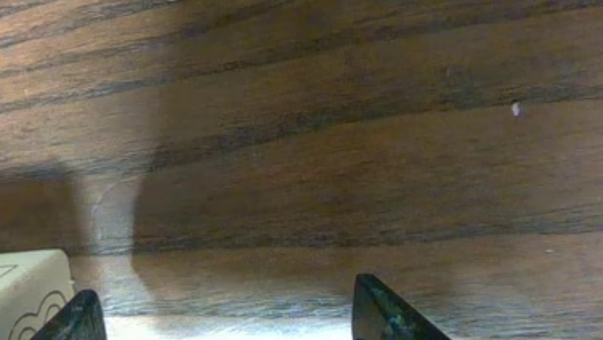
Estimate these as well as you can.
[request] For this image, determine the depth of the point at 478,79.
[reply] That's 4.0 in.
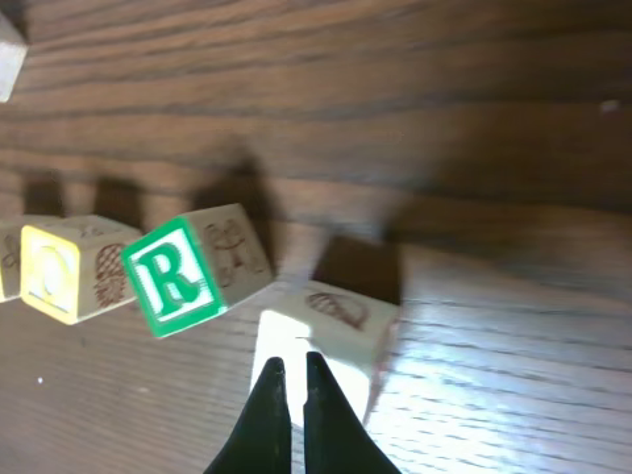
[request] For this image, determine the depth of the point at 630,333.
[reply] That's 4.3 in.
